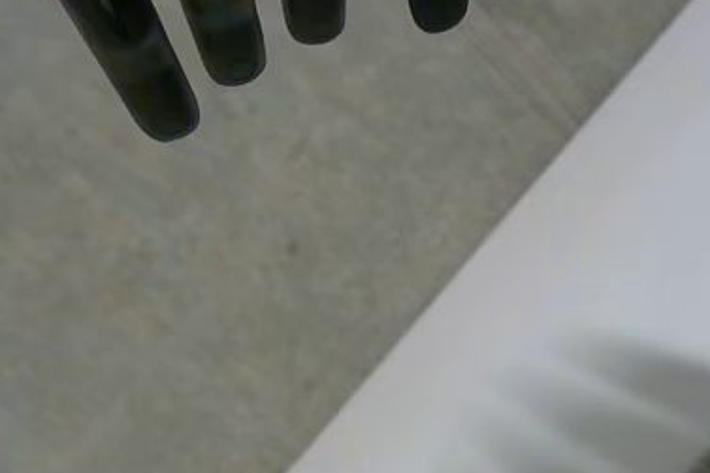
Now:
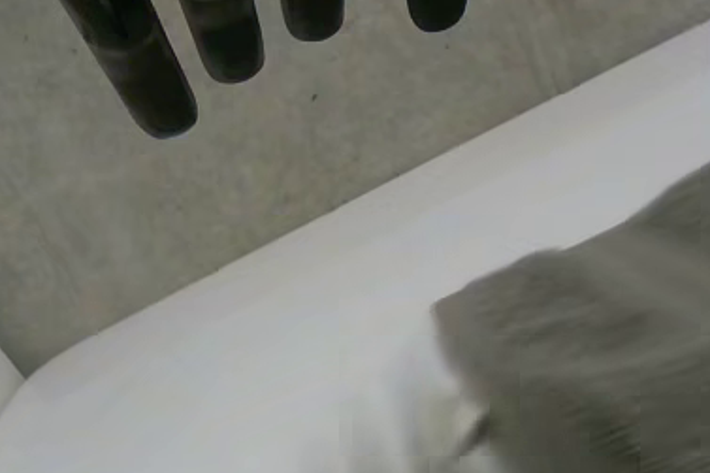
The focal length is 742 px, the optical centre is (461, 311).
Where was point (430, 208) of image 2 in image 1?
[495, 332]
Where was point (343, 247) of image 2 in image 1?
[404, 428]
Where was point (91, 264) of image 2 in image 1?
out of view
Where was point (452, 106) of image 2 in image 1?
[462, 192]
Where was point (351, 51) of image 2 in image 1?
[316, 176]
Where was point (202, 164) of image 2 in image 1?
[189, 387]
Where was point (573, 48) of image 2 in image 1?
[576, 65]
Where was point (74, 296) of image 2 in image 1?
out of view
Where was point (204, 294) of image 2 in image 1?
out of view
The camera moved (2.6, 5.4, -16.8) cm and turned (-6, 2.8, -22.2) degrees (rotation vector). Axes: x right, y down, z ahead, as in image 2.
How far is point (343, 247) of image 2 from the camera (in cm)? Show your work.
Match in image 1: (404, 428)
Lens distortion: small
Corrected for the turn = (404, 428) rotated by (6, -2.8, 22.2) degrees = (344, 315)
Disparity in y = 315 - 247 = 68 px
Pixels from centre = 315 - 311 = 4 px
Depth = (focal length * move down - pixels from centre * move ahead) / disparity = (742 * 5.4 - 4 * (-16.8)) / 68 = (4006.8 - (-67.2)) / 68 = 4074 / 68 = 59.9 cm
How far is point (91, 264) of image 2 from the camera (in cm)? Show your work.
Match in image 1: out of view, so can't triangulate
Depth by eye ~ 66.5 cm
